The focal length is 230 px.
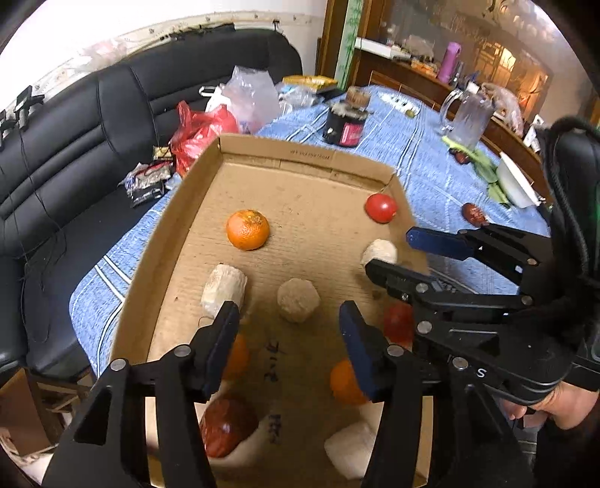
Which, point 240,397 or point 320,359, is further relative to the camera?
point 320,359

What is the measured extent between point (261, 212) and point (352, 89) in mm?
215

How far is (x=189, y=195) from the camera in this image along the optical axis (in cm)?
18.6

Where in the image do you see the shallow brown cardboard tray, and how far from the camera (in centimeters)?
[308, 157], 23.6 centimeters

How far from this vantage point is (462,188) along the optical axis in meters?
0.30

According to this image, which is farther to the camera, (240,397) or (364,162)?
(364,162)

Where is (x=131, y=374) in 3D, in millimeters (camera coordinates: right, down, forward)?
(-58, 48, 61)

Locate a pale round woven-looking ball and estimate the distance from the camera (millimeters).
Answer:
[298, 300], 148 millimeters

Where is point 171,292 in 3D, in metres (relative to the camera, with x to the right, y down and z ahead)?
(-0.088, 0.035, 0.156)

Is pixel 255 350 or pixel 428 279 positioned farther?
pixel 255 350

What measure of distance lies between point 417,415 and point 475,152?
1.967ft

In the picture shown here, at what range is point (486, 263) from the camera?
0.12 metres

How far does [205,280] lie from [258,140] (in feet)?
0.50

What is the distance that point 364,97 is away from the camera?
0.25m

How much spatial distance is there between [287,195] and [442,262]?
0.19m

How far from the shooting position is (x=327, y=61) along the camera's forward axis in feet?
3.62

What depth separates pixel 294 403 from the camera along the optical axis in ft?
0.41

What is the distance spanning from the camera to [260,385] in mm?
129

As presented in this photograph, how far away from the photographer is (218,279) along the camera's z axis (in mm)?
139
